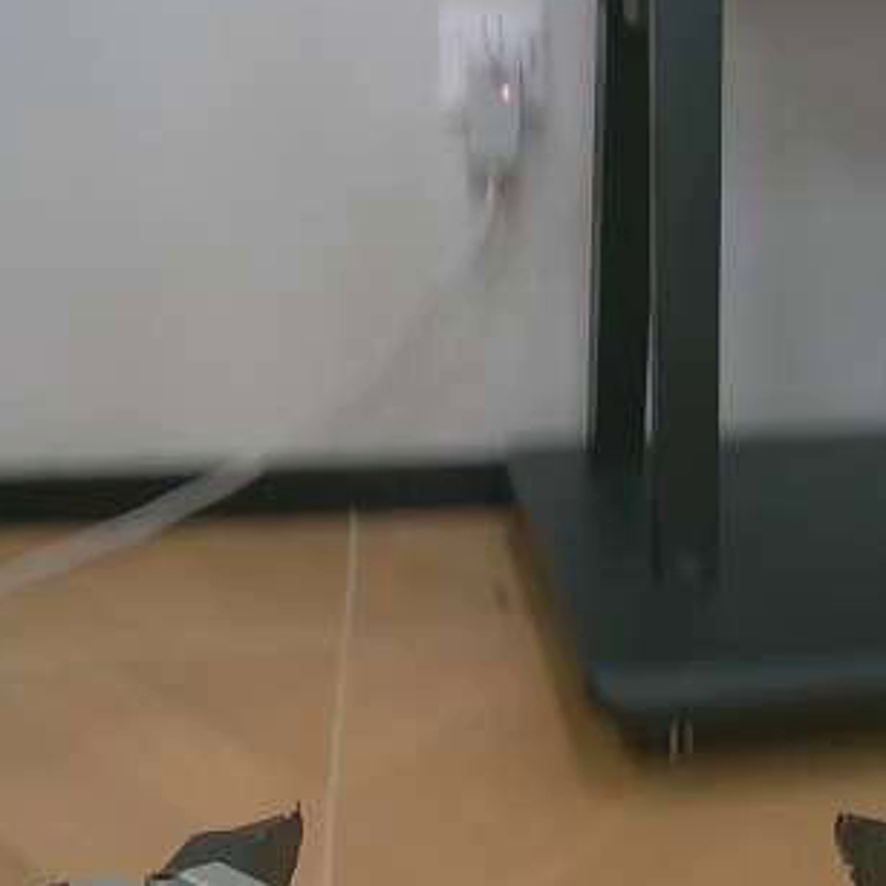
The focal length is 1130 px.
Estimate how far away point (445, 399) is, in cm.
99.2
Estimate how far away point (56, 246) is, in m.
0.911
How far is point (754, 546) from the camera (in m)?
0.795
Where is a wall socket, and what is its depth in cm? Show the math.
Pixel: (494, 21)
Opposite edges: (440, 56), (544, 56)
Apparent size = 544 - 440 = 104 px
Actual size ≈ 8.1 cm
Depth = focal length · actual size / apparent size = 1130 · 8.1 / 104 = 88.0 cm
